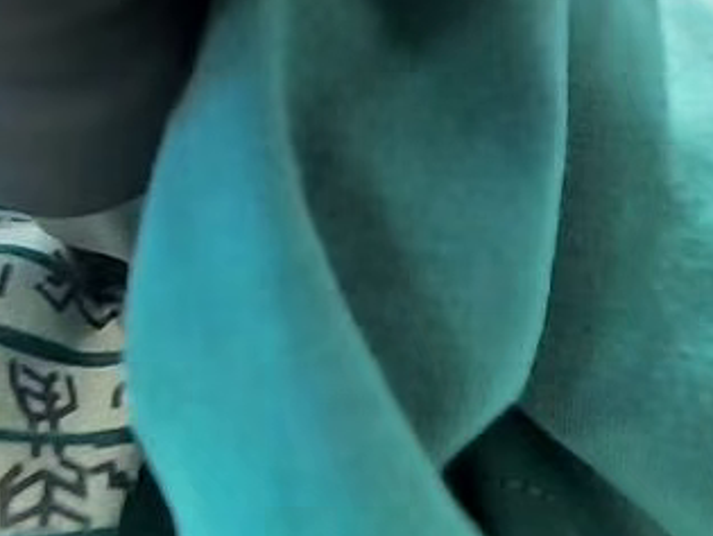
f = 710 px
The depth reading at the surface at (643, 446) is 74 millimeters.
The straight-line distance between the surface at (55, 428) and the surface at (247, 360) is 30 millimeters.
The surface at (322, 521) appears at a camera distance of 62 millimeters.
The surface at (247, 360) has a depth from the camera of 63 millimeters.
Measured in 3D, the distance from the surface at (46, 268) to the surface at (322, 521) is 44 millimeters.
